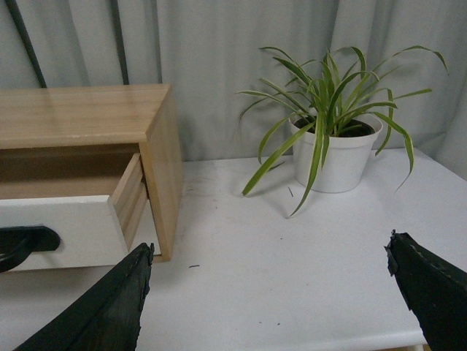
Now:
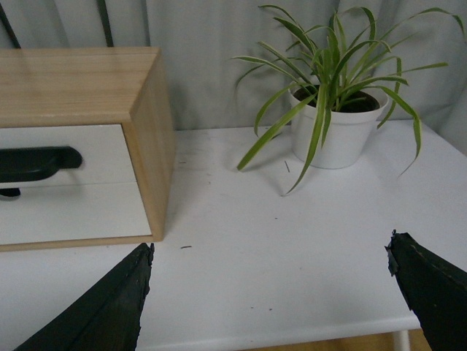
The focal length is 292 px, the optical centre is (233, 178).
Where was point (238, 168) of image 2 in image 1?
[244, 193]
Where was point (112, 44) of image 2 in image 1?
[127, 83]
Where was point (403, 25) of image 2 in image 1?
[390, 61]
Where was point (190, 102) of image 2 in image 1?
[197, 134]
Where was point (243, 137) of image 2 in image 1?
[247, 167]
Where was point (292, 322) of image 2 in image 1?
[300, 336]
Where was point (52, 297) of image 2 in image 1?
hidden
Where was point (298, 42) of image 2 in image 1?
[296, 78]
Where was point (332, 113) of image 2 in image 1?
[330, 138]
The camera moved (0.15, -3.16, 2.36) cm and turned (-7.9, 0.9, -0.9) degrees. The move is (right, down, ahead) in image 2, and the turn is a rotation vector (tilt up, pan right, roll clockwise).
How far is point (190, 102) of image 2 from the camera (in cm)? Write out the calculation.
In image 1: (197, 134)
Lens distortion: small
With the camera's turn undone = (197, 134) rotated by (7.9, -0.9, 0.9) degrees = (192, 91)
Disparity in y = 91 − 102 = -11 px
Pixels from centre = 91 − 178 = -87 px
Depth = (focal length × move down − pixels from centre × move ahead) ÷ disparity = (292 × (-3.16) − (-87) × 2.36) ÷ (-11) = (-922.72 − (-205.32)) ÷ (-11) = -717.4 ÷ (-11) = 65.2 cm
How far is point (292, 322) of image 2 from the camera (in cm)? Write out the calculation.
In image 1: (300, 336)
Lens distortion: small
With the camera's turn undone = (300, 336) rotated by (7.9, -0.9, 0.9) degrees = (289, 288)
Disparity in y = 288 − 322 = -34 px
Pixels from centre = 288 − 178 = 110 px
Depth = (focal length × move down − pixels from centre × move ahead) ÷ disparity = (292 × (-3.16) − 110 × 2.36) ÷ (-34) = (-922.72 − 259.6) ÷ (-34) = -1182.32 ÷ (-34) = 34.8 cm
